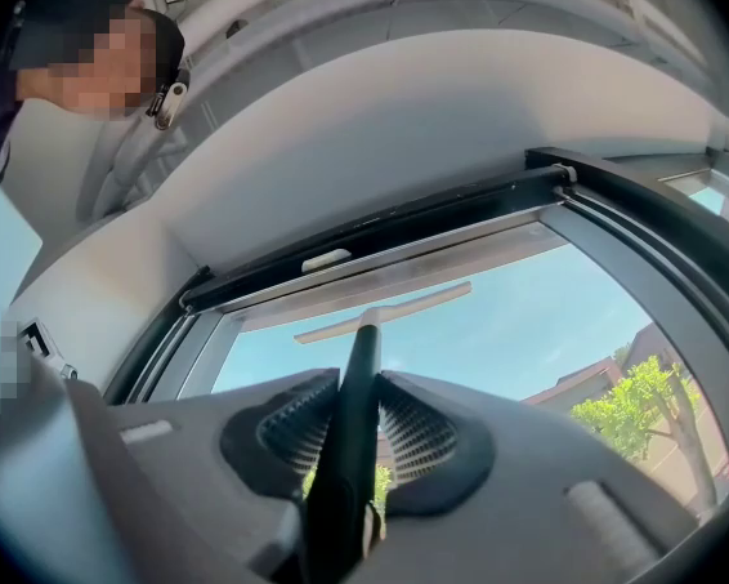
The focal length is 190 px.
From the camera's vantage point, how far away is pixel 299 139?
27.6 cm

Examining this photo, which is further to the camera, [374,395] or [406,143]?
[406,143]

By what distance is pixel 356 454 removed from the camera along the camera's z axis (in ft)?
0.240

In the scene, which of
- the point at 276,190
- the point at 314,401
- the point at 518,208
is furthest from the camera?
the point at 276,190

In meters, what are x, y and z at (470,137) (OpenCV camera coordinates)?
(0.190, -0.270, 0.264)

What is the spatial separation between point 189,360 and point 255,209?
0.355 metres

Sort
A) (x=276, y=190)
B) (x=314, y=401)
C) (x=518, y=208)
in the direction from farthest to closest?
(x=276, y=190) > (x=518, y=208) > (x=314, y=401)

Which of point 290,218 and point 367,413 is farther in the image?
point 290,218

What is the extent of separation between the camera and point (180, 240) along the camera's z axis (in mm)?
400

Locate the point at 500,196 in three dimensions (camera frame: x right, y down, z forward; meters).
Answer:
(0.179, -0.122, 0.210)

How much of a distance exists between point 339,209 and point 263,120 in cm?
21.9

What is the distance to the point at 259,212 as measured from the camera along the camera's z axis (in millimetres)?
362

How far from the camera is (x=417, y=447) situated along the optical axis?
72mm

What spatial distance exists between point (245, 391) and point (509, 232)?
40.1 centimetres

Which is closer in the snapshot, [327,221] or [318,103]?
[318,103]

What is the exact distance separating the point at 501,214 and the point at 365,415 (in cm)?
27.5

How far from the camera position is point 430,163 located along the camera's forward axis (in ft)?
0.985

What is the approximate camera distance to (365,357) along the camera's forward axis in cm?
12.4

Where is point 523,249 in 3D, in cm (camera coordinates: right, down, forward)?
(27.8, -7.1, 28.4)

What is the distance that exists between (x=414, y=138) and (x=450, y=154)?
0.071 meters

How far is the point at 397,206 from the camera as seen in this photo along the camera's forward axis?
260 mm

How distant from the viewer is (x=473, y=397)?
0.221 ft

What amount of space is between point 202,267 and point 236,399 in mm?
578
